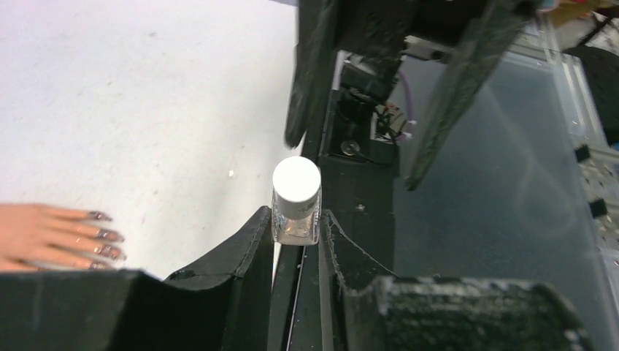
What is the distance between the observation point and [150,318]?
4.1 cm

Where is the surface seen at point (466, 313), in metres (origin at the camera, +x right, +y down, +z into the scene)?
(0.016, 0.013, 0.031)

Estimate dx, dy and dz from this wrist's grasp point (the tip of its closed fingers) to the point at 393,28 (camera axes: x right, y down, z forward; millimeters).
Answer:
(50, -96, 15)

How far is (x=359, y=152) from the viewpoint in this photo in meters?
0.534

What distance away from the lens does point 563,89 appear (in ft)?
2.327

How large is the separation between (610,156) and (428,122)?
72.0cm

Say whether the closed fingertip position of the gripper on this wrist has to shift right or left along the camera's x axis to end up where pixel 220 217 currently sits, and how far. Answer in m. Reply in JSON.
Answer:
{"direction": "left", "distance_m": 0.120}

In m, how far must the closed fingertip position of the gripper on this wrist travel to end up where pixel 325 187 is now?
0.356

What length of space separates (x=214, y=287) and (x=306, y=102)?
10.3cm

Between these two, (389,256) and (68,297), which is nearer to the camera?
(68,297)

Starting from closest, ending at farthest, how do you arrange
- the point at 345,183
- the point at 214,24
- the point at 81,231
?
the point at 81,231 → the point at 345,183 → the point at 214,24

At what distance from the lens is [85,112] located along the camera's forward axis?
0.493 m

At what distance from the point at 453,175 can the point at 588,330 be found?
0.301 metres

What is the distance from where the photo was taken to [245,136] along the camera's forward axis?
0.521 meters

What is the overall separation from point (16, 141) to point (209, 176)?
0.280 meters

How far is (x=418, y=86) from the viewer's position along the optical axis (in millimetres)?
639

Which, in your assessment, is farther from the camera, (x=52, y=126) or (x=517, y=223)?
(x=517, y=223)

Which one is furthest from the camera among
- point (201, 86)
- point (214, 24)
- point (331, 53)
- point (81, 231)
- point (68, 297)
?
point (214, 24)

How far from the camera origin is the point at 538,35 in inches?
31.34

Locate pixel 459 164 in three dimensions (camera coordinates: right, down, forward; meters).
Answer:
(0.276, -0.026, 0.572)

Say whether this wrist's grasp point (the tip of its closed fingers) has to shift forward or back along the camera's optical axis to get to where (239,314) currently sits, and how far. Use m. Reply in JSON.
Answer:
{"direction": "back", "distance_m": 0.075}

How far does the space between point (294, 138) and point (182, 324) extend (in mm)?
110

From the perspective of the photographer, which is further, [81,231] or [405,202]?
[405,202]

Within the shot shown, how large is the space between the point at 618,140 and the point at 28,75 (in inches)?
50.56

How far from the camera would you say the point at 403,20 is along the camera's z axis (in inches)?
6.28

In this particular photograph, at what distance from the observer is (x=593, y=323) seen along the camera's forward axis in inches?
18.93

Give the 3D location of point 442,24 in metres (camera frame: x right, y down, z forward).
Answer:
(0.068, -0.078, 0.159)
